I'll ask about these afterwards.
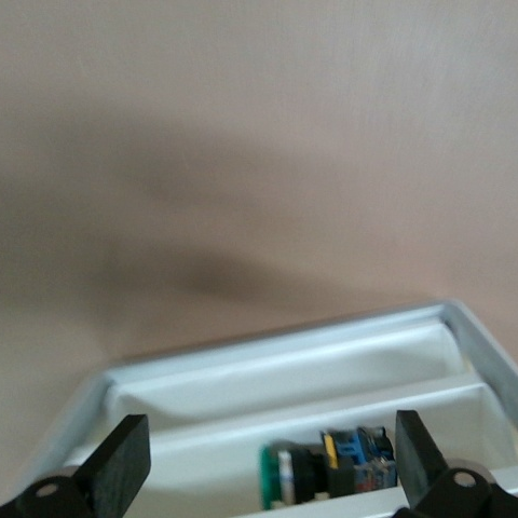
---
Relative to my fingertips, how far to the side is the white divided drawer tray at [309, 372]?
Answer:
right 1.6 centimeters
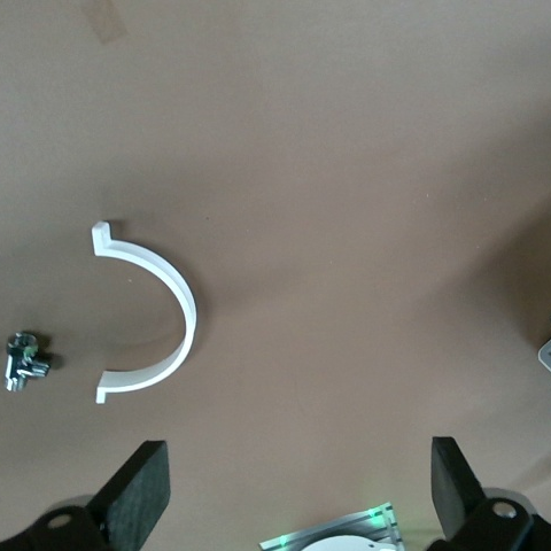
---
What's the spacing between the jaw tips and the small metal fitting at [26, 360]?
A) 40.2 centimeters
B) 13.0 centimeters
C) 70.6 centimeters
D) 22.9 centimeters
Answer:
A
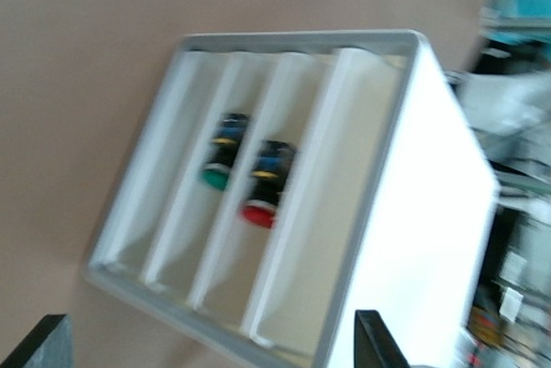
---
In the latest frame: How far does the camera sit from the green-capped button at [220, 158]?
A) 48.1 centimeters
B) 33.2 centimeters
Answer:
A
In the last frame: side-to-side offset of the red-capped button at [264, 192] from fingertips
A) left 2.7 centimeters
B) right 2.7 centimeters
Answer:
B
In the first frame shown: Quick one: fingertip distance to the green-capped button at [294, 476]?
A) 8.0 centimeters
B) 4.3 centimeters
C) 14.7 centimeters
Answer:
A
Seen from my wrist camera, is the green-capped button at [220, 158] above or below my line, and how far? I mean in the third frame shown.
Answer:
up 1.7 centimeters
